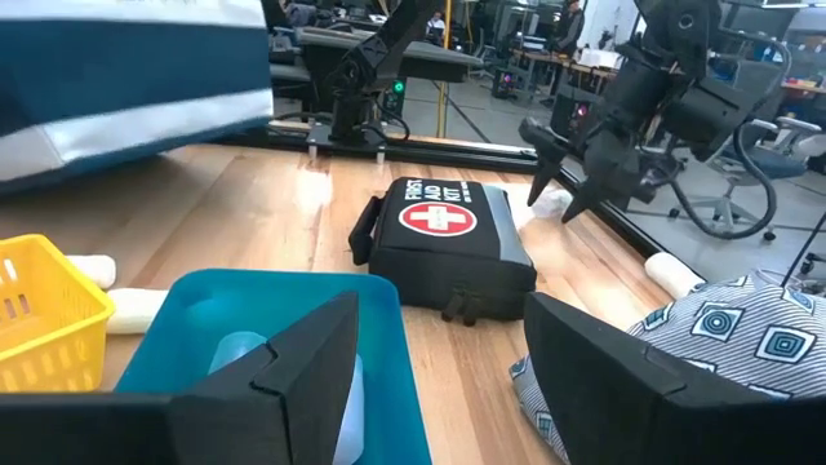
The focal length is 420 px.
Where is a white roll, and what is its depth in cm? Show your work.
Location: (138, 302)
Opposite edges: (136, 332), (138, 289)
Span in pixels = sqrt((138 - 136)^2 + (332 - 289)^2) = 43 px
Real span: about 2.9 cm
Depth = focal length * real span / span in pixels = 420 * 2.9 / 43 = 28.3 cm
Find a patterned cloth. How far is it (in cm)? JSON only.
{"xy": [744, 328], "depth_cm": 19.9}
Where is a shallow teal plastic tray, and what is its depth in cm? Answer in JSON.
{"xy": [222, 302], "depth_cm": 25.7}
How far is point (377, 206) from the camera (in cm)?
42.5
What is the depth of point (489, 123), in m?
4.722
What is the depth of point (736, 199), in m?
3.300
